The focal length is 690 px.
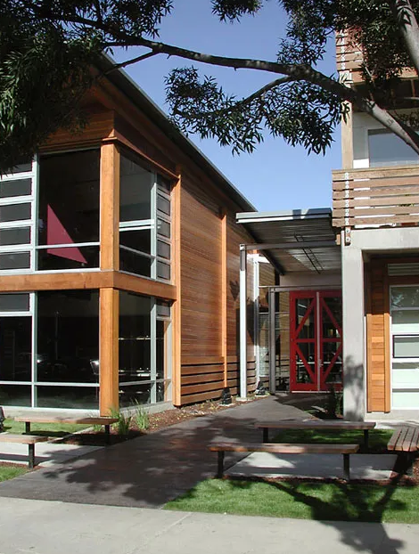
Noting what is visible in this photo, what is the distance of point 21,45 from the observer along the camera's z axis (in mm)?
6935

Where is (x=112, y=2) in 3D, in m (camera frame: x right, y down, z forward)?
(-1.12, -3.17, 7.93)

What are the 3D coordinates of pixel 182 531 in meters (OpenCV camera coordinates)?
(-0.25, 2.34, 6.33)

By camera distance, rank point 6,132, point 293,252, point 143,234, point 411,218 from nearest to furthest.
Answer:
1. point 6,132
2. point 411,218
3. point 143,234
4. point 293,252

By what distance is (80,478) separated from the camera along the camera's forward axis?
8.89 metres

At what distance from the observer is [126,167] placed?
597 inches

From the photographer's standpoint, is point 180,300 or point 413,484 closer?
point 413,484

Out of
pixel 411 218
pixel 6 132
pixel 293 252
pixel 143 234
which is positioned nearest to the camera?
pixel 6 132

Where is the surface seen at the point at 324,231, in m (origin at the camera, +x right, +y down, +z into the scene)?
(3.12, -1.24, 18.64)

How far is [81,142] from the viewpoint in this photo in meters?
14.6

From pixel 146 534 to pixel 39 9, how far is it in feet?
18.4

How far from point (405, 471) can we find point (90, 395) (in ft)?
24.7

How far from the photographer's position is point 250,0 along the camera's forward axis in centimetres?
880

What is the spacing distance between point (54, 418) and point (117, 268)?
3.70 metres

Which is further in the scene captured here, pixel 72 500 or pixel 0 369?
pixel 0 369

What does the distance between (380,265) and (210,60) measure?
8.61m

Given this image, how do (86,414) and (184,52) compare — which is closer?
(184,52)

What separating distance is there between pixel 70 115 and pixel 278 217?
1004cm

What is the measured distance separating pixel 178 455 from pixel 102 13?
632cm

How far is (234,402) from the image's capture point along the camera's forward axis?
20.0 metres

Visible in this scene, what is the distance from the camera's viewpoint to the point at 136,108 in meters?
14.8

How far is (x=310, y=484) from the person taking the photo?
8.06 m

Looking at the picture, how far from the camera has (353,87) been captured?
14.9 m
